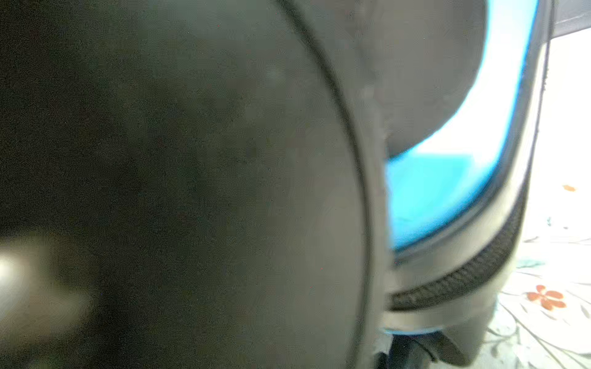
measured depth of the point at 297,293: 35 millimetres.
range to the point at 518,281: 144 millimetres.
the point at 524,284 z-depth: 142 millimetres.
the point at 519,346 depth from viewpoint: 125 millimetres.
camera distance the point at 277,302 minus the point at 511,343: -92 millimetres.
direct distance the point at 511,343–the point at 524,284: 40 millimetres.
